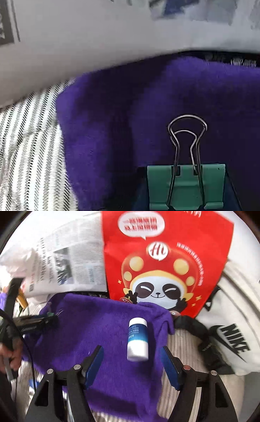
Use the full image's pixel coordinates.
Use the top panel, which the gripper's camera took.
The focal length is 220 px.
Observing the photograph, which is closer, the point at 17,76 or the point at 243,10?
the point at 243,10

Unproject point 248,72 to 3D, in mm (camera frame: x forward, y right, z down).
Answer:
(145, 88, -26)

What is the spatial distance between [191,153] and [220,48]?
74mm

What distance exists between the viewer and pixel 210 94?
0.15 m

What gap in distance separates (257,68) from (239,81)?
0.071 feet

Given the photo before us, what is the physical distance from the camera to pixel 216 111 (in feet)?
0.50

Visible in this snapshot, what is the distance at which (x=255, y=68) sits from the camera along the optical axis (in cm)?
14.7

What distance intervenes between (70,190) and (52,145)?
0.04 metres

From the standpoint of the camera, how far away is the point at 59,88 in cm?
18.7

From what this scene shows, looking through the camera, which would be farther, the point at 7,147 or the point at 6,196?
the point at 7,147

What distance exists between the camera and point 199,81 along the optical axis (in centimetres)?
14.7

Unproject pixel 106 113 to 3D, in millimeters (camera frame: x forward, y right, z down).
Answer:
(129, -14, 4)

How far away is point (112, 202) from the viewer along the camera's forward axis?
0.09m

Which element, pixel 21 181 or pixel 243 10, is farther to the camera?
pixel 21 181

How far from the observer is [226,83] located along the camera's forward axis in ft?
0.48

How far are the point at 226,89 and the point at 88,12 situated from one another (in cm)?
11.2

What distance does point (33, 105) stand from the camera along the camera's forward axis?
0.582 feet
